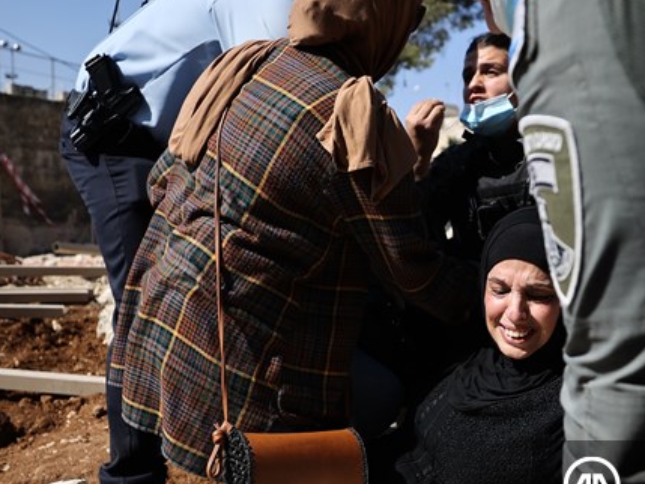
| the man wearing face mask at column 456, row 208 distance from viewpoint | 7.6 feet. |
